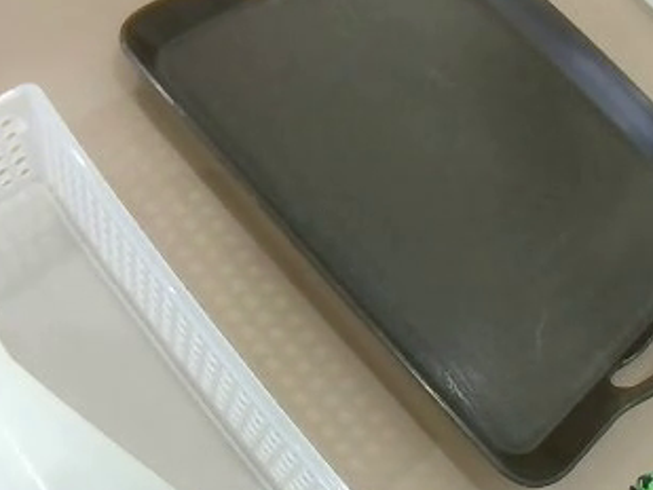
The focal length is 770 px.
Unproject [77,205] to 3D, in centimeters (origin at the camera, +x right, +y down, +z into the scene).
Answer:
(-14.0, -2.3, 41.5)

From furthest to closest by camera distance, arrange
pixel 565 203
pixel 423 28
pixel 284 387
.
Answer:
pixel 423 28 > pixel 565 203 > pixel 284 387

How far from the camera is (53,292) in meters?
0.420

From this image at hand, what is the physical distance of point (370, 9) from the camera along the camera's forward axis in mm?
542

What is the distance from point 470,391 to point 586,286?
11.2cm

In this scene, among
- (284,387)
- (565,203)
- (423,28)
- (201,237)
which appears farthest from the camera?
(423,28)

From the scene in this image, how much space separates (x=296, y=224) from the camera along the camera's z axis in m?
0.461

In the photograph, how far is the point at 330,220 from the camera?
0.465 m

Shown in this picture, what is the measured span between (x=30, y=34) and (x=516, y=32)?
13.96 inches

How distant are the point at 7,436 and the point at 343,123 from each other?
0.937 feet

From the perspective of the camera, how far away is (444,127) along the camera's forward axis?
509 millimetres

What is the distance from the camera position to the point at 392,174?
0.486m

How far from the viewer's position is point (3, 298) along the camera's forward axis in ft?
1.354

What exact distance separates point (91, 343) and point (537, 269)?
27.6 centimetres

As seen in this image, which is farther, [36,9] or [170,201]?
[36,9]

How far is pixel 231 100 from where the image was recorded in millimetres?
491

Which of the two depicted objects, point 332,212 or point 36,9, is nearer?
point 332,212

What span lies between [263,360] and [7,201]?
7.17 inches

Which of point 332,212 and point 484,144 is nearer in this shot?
point 332,212

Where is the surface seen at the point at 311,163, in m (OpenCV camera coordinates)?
(-0.010, -0.051, 0.480)

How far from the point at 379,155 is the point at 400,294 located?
3.76 inches

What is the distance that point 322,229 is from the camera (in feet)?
1.519

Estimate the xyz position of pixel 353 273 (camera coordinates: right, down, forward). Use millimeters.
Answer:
(16, 17, 454)
